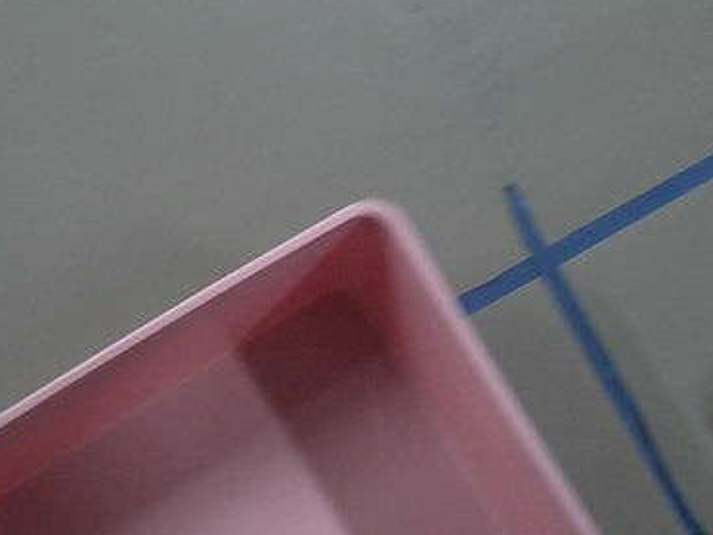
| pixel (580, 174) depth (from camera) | 16.4 inches |
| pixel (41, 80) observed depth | 15.8 inches |
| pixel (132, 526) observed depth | 14.5 inches |
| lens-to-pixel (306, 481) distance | 14.9 inches |
